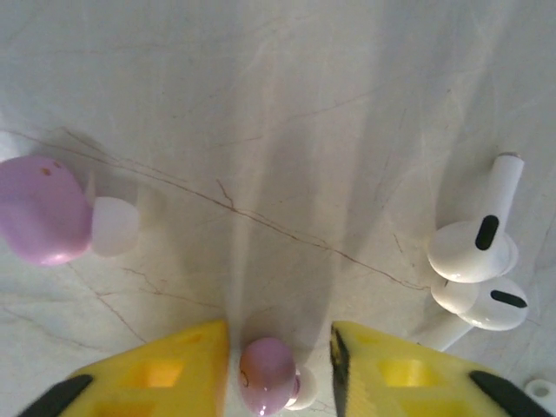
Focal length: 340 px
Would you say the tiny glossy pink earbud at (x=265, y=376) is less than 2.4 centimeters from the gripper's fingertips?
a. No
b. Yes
b
